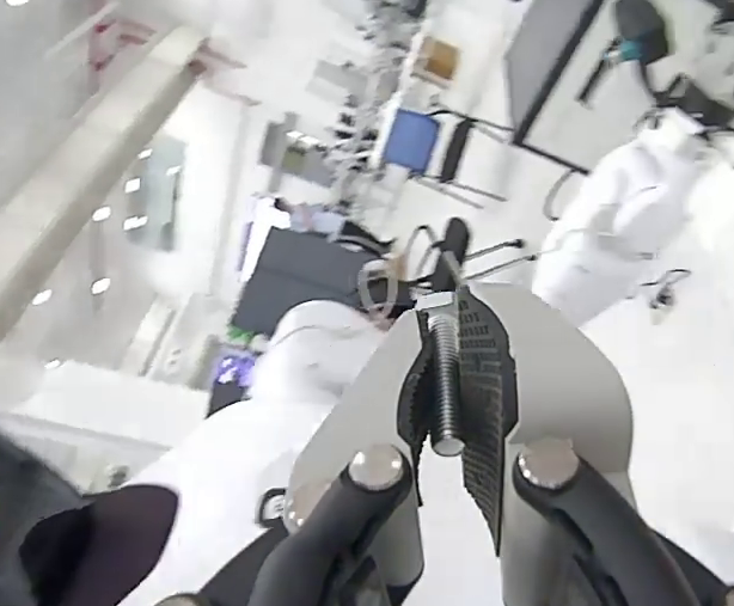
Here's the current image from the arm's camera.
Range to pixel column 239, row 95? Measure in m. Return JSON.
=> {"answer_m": 6.53}
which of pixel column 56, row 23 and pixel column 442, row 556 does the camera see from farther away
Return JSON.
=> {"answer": "pixel column 56, row 23"}
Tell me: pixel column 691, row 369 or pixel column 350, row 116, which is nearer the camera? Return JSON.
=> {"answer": "pixel column 691, row 369"}
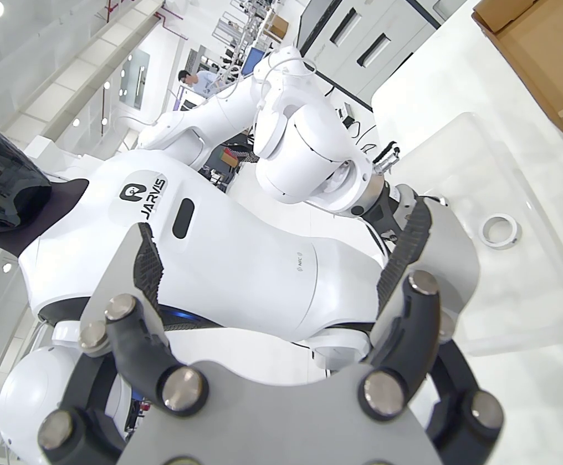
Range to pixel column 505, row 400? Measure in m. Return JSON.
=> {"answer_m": 0.30}
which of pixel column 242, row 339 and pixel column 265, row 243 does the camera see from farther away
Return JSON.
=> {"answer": "pixel column 242, row 339"}
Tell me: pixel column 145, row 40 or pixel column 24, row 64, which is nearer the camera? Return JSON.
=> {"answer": "pixel column 24, row 64"}
